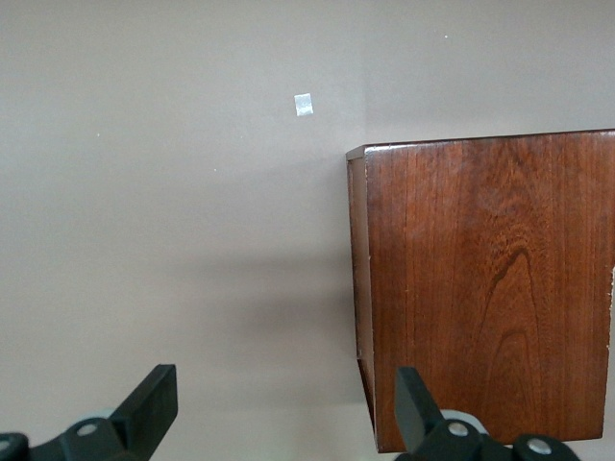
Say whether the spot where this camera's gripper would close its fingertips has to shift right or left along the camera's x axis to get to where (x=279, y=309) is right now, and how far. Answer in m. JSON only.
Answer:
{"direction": "left", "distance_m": 0.040}

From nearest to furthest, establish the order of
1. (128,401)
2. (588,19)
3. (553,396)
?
(128,401), (553,396), (588,19)

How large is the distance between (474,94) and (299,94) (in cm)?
25.9

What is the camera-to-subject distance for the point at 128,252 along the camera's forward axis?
1.927ft

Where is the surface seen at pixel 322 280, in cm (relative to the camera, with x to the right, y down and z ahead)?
(1.9, 7.4, 59.6)

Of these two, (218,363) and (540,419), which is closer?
(540,419)

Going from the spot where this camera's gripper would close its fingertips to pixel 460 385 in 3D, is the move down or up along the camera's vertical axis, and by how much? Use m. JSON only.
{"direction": "down", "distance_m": 0.103}

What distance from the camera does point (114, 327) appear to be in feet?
1.999

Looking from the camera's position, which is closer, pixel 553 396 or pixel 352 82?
pixel 553 396

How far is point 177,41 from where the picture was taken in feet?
1.753

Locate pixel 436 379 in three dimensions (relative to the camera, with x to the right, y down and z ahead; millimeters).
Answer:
(137, 158, 402)

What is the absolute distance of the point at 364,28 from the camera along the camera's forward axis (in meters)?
0.532

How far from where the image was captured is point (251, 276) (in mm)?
595

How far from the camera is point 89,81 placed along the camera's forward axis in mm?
543

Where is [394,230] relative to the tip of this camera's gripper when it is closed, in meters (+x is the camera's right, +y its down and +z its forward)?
(0.094, -0.067, 0.209)

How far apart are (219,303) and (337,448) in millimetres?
330

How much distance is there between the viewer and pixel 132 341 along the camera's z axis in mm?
614

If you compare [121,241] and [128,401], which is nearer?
[128,401]

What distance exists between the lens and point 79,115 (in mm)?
552

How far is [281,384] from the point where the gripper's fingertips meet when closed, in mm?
502

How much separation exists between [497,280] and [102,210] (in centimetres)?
55.9

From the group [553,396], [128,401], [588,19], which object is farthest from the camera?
[588,19]

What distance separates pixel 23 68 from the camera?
541mm

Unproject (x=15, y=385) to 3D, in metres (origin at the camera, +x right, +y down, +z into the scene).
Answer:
(-0.499, 0.256, 0.627)

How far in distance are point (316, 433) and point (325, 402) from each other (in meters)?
0.061

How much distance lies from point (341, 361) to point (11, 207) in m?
0.579

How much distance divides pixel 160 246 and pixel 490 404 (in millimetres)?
500
